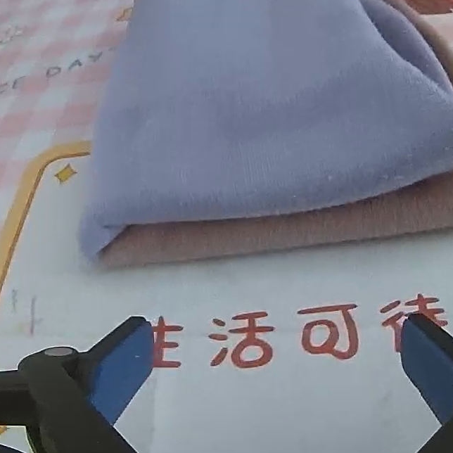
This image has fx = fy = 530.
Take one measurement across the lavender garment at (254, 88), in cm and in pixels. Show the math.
Actual size ≈ 18.2 cm
Edges: (96, 122), (431, 50)
Size in pixels = √((431 - 96)² + (122 - 50)²) = 343 px
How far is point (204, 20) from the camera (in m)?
0.31
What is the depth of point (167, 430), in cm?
18.7
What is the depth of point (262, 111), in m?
0.23
